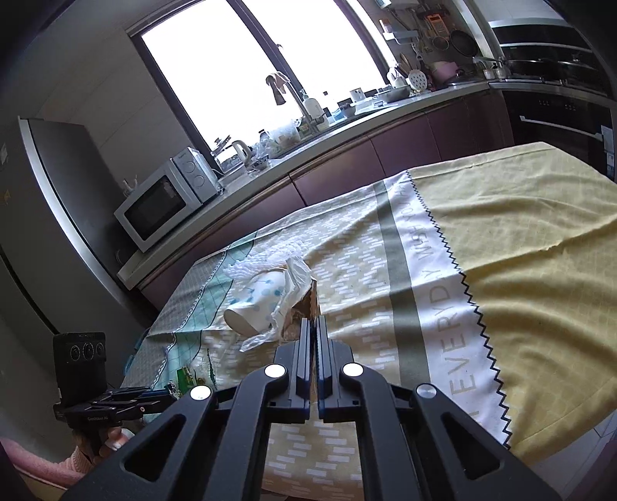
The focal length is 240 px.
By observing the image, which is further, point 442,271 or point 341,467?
point 442,271

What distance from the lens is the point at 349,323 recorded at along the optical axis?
0.717 feet

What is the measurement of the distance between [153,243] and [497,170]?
1.149 meters

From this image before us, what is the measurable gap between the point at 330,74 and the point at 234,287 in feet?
5.025

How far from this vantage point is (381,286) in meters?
0.235

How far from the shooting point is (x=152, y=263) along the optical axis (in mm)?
711

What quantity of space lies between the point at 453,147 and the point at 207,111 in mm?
1342

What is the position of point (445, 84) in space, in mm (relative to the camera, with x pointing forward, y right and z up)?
(1043, 914, 1232)

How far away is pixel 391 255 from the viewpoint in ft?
0.862

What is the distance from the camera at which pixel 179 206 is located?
835mm

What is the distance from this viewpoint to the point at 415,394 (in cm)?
6.4

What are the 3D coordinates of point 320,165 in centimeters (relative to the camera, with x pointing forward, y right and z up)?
(75.5, 3.5, 34.8)

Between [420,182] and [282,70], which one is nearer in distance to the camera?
[420,182]

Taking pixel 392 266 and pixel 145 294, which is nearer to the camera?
pixel 392 266

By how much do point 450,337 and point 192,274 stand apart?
0.567 meters

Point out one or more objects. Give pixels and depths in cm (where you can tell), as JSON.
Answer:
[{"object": "yellow cloth", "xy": [540, 270]}, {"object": "tipped paper cup", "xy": [257, 305], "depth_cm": 24.0}]

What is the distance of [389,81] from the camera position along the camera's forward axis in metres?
1.245

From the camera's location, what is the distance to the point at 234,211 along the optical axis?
73.9 centimetres
